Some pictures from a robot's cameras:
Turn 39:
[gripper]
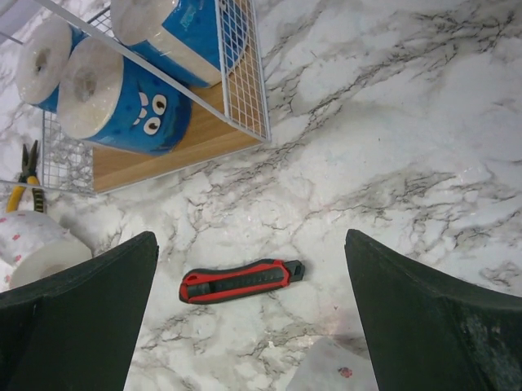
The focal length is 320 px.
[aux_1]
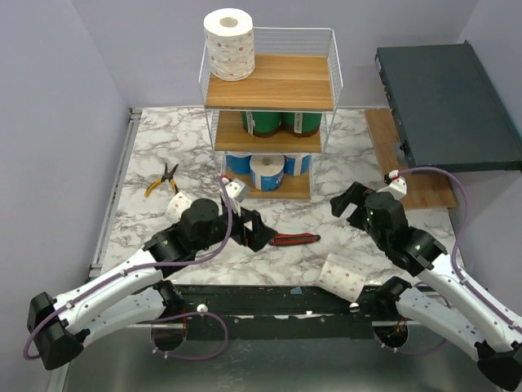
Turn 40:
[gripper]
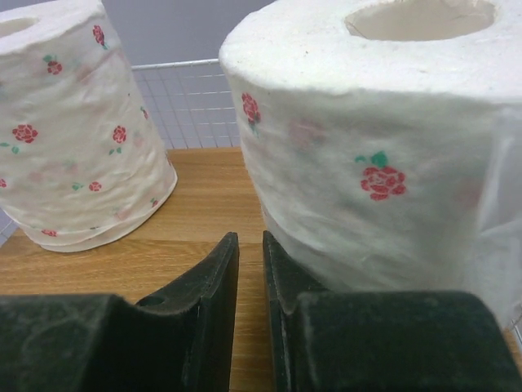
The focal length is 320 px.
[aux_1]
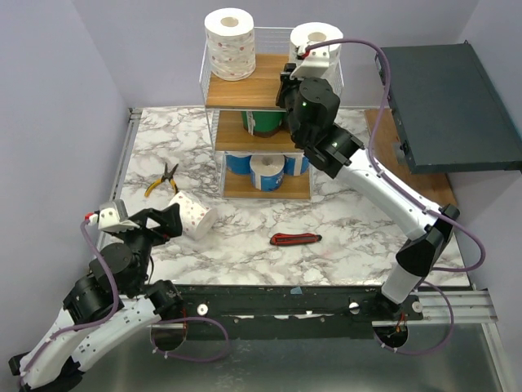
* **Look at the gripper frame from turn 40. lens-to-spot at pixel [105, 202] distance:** 7 inches
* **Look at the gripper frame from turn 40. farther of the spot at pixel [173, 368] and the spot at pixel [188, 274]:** the spot at pixel [188, 274]
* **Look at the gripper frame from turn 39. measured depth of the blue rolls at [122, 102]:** 12 inches
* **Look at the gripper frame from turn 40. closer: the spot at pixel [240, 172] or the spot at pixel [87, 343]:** the spot at pixel [87, 343]
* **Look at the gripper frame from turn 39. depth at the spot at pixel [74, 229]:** 20 inches
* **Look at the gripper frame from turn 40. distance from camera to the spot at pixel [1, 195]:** 7 inches
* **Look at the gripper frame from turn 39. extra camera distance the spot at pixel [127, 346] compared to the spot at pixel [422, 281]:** 1 inch
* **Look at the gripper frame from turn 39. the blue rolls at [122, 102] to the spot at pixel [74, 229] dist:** 12 inches
